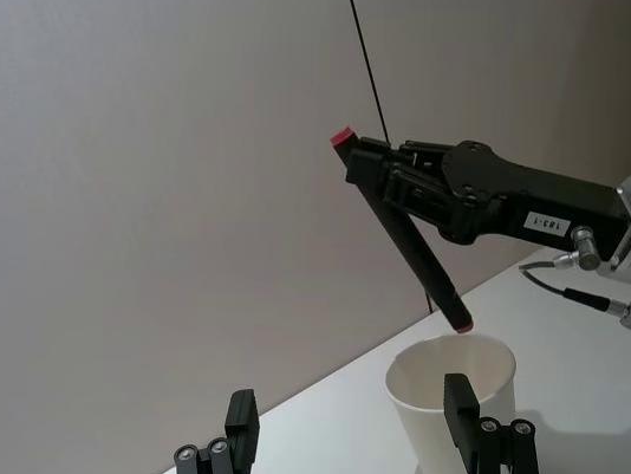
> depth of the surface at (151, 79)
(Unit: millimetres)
432mm
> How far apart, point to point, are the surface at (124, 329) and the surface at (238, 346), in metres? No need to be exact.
0.12m
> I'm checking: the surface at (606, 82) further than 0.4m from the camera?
yes
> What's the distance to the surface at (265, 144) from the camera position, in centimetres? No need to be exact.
49cm
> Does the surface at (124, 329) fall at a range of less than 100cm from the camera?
yes
